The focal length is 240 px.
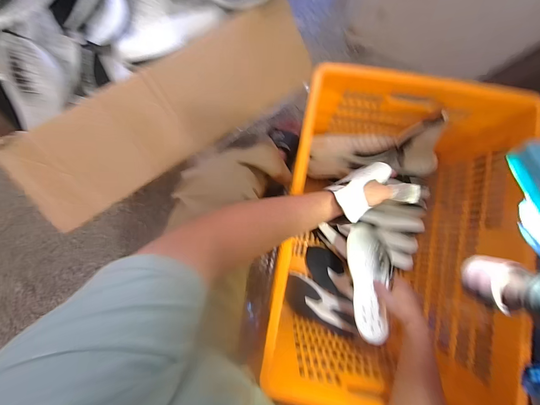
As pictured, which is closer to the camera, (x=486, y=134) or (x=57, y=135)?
(x=57, y=135)

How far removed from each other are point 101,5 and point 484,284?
0.71 metres

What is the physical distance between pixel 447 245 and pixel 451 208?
0.11 m

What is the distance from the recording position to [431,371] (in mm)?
412

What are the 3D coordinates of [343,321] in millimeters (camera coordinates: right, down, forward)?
(217, 349, 698)

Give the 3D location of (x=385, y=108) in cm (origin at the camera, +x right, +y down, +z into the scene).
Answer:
(28.7, -23.6, 59.2)

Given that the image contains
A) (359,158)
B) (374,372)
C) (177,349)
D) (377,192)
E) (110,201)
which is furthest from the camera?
(359,158)

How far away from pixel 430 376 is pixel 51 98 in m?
0.86

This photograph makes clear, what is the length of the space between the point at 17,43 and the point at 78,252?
626 mm

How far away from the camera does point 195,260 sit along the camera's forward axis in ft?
0.94

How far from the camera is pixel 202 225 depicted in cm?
30.3

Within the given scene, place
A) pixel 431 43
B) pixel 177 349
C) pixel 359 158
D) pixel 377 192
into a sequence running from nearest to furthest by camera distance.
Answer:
pixel 177 349 → pixel 377 192 → pixel 359 158 → pixel 431 43

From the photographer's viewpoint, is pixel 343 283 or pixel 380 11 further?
pixel 380 11

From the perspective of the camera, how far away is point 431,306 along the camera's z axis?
67.6 centimetres

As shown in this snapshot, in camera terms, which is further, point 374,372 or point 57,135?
point 374,372

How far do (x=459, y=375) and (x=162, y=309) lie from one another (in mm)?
703

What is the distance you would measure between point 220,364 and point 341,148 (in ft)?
2.12

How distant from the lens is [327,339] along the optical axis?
67.6cm

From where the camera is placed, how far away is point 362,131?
737 mm

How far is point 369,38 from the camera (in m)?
0.96

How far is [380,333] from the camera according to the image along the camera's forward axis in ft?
1.84

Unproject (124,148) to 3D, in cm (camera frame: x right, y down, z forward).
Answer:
(-26.7, -10.0, 43.6)

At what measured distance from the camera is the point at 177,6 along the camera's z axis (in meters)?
0.51
